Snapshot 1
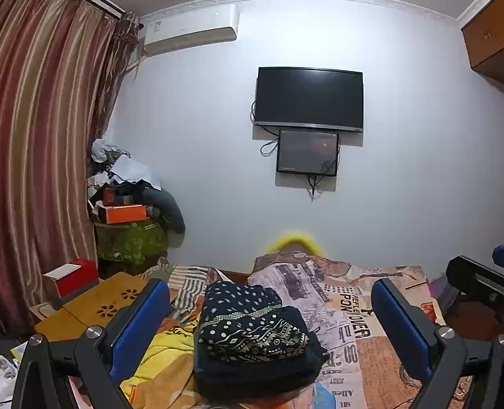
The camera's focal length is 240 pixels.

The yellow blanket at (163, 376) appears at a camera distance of 0.4 m.
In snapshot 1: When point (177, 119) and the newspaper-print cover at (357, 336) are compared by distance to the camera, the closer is the newspaper-print cover at (357, 336).
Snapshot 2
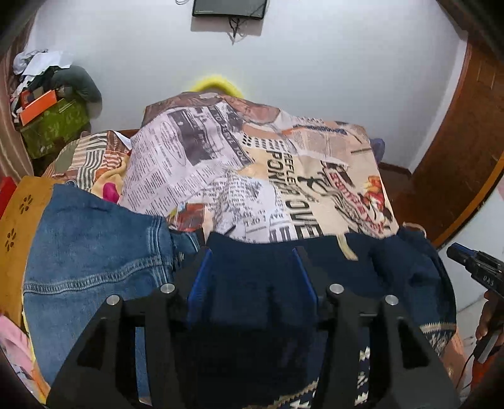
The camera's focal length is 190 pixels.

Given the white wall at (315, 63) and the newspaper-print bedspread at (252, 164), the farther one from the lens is the white wall.
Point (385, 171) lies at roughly 1.7 m from the camera.
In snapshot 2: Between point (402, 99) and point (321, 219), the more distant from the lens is point (402, 99).
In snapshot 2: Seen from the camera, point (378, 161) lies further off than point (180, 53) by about 0.4 m.
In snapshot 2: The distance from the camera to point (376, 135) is 1.4 m.
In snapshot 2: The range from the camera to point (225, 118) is 0.5 m.
